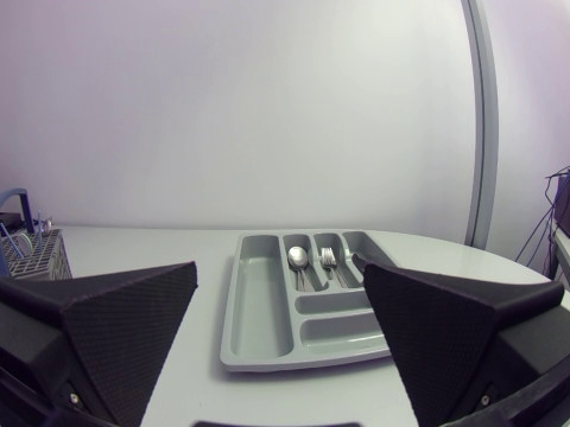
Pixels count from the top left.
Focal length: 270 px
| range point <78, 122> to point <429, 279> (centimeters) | 104.5 |
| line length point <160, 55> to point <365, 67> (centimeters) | 63.6 |
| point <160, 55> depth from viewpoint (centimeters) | 66.9 |
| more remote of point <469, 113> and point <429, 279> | point <469, 113> |
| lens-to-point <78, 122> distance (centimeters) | 70.2 |
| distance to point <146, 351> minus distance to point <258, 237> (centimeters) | -51.8 |
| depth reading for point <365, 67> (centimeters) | 71.1 |
